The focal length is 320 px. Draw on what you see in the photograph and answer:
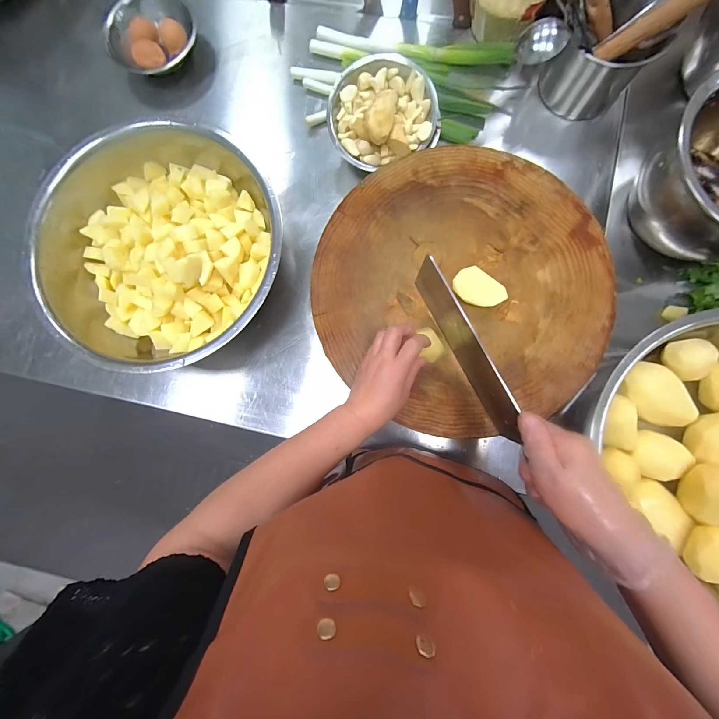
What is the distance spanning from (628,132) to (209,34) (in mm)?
801

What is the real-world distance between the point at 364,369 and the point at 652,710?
32.3cm

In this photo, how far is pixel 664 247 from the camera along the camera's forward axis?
1.616 feet

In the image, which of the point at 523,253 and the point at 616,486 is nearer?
the point at 616,486

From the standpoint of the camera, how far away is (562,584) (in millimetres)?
209

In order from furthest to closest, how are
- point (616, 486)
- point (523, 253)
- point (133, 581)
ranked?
point (523, 253) → point (616, 486) → point (133, 581)

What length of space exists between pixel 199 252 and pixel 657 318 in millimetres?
746

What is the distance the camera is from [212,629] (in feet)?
0.555

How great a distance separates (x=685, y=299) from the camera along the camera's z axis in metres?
0.519

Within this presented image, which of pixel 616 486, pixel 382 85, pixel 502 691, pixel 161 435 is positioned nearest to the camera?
pixel 502 691

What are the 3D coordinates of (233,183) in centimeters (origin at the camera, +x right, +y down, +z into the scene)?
(-21.6, -30.1, 54.5)

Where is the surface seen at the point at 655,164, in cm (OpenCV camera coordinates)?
(42.1, -27.8, 45.3)

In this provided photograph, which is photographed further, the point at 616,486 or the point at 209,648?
the point at 616,486

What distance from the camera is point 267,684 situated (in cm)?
13.8

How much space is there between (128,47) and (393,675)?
38.05 inches

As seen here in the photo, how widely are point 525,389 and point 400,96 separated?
1.601 ft

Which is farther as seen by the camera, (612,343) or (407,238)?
(612,343)

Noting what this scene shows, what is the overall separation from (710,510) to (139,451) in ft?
6.573

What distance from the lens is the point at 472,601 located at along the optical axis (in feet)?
0.571

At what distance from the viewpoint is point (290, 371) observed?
0.546 metres

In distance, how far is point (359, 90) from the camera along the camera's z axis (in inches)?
19.68

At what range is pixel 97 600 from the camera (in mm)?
214

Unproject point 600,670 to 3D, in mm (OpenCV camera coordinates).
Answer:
(118, 152, 156)
